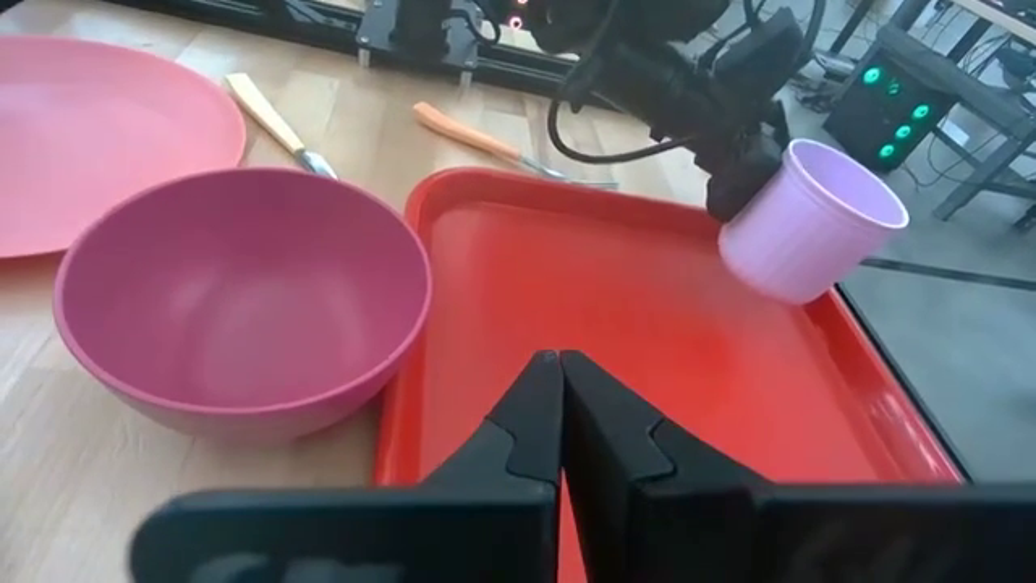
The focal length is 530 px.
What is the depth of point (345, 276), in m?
0.300
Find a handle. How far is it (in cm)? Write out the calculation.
Pixel: (433, 119)
Endpoints: (413, 108), (518, 161)
Size in the image = √((518 − 413)² + (161 − 108)²) = 118 px
Actual size ≈ 11.1 cm
Distance = focal length × actual size / size in the image = 530 × 11.1 / 118 = 49.9 cm
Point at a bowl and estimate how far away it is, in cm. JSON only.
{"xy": [243, 293], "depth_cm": 28.9}
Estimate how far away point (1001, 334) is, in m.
2.171
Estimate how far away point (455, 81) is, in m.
0.574
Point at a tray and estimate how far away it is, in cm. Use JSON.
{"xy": [577, 268], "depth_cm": 40.9}
